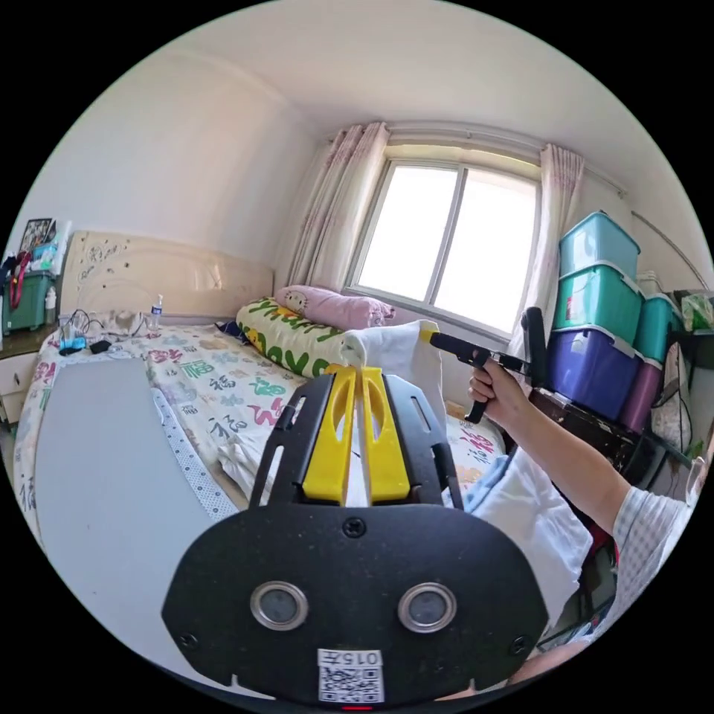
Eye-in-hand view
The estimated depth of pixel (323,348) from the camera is 1009 mm.
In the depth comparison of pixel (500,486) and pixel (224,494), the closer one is pixel (500,486).
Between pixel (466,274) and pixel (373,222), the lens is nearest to pixel (466,274).
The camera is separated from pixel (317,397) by 96 mm.
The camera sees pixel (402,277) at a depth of 1635 mm.
